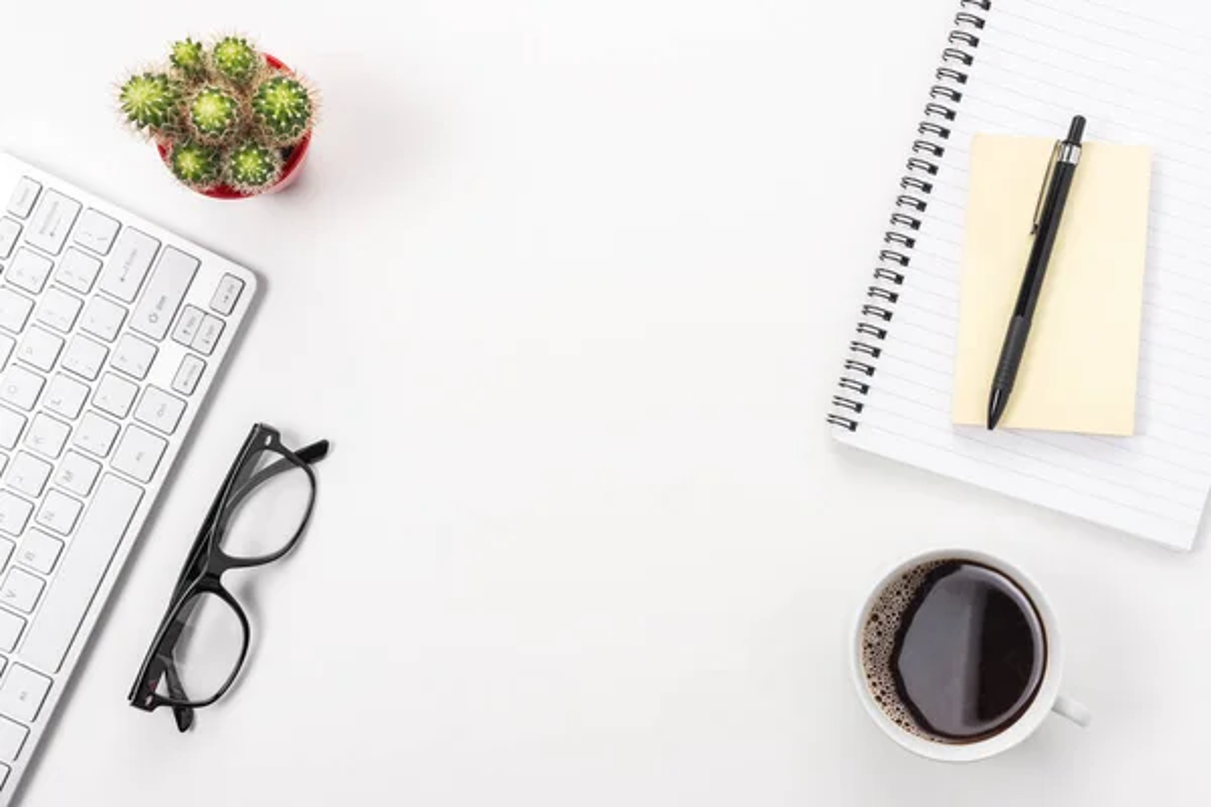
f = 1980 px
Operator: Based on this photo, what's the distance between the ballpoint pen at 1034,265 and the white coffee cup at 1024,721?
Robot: 19.1 cm
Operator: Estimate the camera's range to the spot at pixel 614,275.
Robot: 87.8 cm
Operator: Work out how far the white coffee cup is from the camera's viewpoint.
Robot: 79.5 cm
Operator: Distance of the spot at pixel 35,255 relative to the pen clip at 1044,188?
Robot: 44.1 cm
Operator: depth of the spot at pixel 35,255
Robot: 87.3 cm
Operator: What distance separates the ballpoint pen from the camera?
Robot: 83.5 cm
